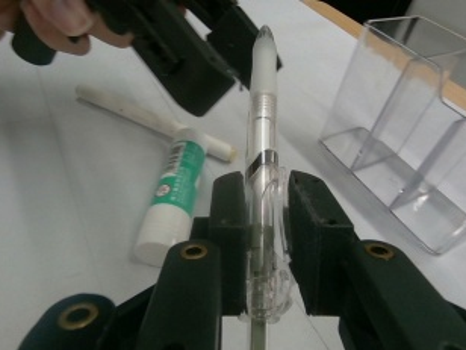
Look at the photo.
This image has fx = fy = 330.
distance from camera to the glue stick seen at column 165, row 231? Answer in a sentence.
From the look of it, the glue stick seen at column 165, row 231 is 6.7 inches from the camera.

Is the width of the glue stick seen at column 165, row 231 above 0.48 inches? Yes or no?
yes

